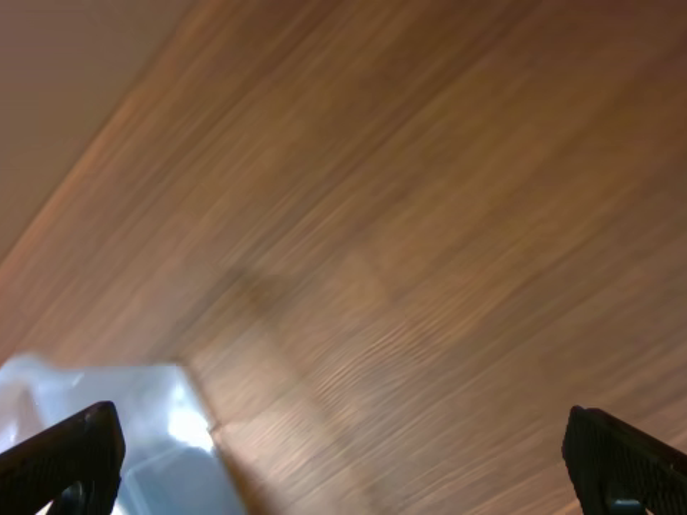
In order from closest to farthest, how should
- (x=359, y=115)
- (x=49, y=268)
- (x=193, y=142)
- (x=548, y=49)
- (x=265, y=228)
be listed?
(x=548, y=49) < (x=359, y=115) < (x=265, y=228) < (x=193, y=142) < (x=49, y=268)

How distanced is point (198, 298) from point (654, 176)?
358 millimetres

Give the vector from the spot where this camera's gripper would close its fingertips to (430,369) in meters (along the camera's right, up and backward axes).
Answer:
(0.059, -0.044, -0.230)

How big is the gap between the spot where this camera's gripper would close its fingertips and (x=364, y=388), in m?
0.257

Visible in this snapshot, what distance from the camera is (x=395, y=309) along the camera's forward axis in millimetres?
339

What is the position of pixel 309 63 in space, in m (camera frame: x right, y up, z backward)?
(-0.028, 0.162, -0.388)

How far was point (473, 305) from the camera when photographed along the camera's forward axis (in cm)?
31.7

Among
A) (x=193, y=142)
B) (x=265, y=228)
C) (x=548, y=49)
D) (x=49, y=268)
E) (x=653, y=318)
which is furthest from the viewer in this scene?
(x=49, y=268)

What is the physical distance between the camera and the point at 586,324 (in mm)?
287

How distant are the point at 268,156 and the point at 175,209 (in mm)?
108

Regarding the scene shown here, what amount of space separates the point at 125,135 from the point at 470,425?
1.371 feet

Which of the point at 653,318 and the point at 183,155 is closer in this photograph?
the point at 653,318

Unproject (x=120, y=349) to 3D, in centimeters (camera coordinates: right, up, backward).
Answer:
(-21.2, -8.8, -44.8)

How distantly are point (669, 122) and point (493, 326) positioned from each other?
0.167 m

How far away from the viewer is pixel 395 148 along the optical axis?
35.0 centimetres

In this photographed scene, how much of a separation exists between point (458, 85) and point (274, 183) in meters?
0.166

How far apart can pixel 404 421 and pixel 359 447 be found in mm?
41

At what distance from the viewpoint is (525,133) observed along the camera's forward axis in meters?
0.311

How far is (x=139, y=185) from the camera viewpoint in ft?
1.498

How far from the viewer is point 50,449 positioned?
0.240ft

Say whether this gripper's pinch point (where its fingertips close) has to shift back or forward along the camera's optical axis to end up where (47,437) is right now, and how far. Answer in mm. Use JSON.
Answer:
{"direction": "back", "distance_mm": 19}

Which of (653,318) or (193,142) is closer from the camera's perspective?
(653,318)

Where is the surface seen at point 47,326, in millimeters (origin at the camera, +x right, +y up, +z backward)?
(-311, -73, -494)

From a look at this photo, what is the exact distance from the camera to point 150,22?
0.443m

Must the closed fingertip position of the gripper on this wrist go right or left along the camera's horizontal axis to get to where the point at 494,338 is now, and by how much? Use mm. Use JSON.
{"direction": "right", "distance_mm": 99}

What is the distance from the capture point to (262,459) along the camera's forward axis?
37.4 cm

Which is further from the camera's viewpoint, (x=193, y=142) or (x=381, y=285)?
(x=193, y=142)
